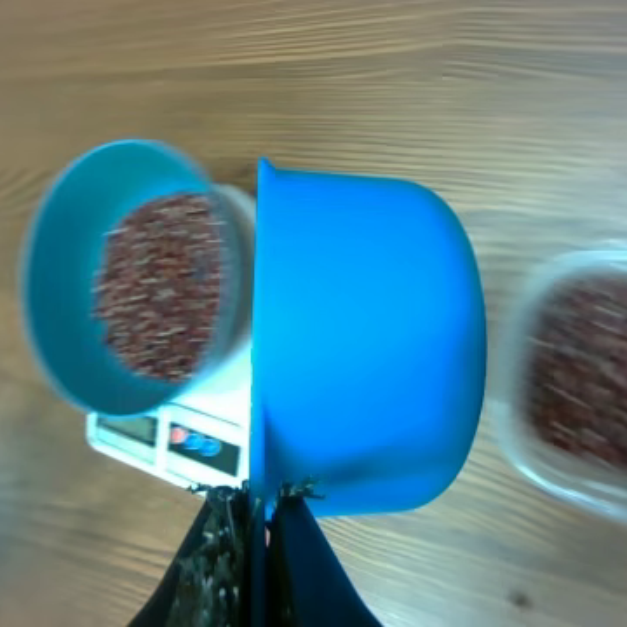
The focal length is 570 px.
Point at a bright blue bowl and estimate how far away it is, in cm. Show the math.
Position in the image: (133, 171)
Edge pixels: (130, 140), (130, 415)
Apparent span = 415 - 140 = 275 px
Physical span ≈ 16.9 cm
Distance = focal length · physical span / apparent span = 570 · 16.9 / 275 = 35.0 cm
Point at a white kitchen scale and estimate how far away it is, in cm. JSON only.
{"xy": [183, 443], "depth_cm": 41.4}
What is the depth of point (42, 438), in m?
0.509
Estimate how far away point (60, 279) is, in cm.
39.8
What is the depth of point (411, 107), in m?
0.362
